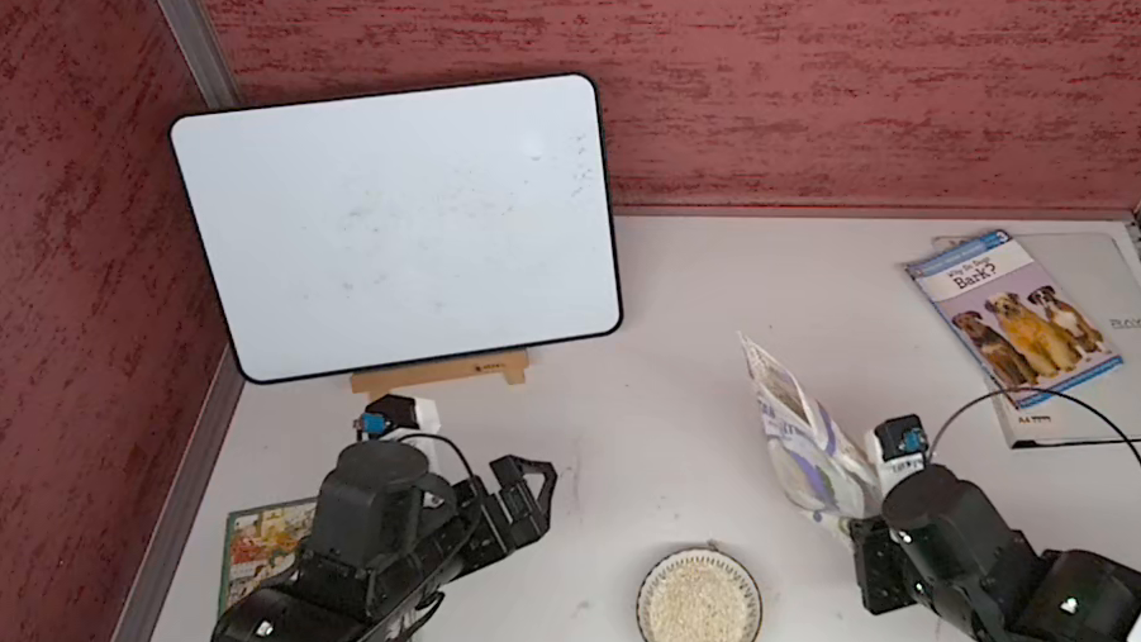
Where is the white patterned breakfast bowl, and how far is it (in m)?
(700, 610), 0.839 m
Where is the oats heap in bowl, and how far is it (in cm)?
(699, 610), 83.9 cm
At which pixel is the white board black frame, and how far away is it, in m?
(347, 233), 0.946 m
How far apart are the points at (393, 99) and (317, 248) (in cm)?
17.5
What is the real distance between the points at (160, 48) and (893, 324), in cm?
88.7
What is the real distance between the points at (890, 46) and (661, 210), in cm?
38.2
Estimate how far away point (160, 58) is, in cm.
99.8
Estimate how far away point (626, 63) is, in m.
1.084
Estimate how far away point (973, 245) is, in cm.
117.2
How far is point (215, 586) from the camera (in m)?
0.903
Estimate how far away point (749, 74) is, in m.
1.102
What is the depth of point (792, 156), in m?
1.201
